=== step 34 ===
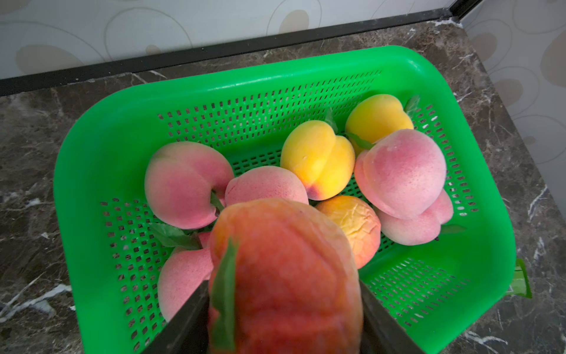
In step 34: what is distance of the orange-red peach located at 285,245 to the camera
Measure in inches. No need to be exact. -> 3 inches
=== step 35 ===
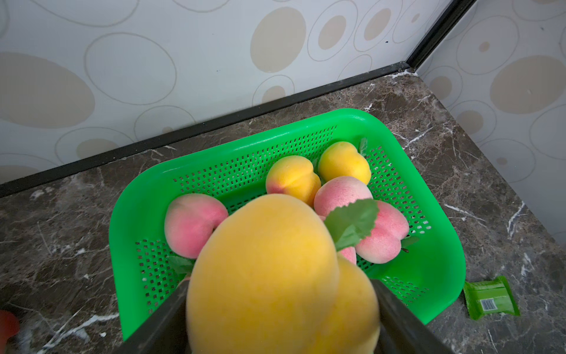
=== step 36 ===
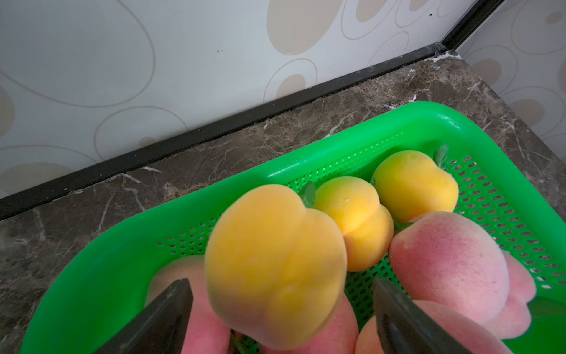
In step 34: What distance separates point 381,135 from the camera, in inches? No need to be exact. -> 9 inches
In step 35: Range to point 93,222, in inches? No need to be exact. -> 11 inches
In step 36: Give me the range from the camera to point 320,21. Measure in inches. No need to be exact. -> 10 inches
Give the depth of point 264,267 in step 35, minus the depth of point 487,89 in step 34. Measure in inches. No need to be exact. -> -14 inches
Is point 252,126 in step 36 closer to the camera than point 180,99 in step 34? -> no
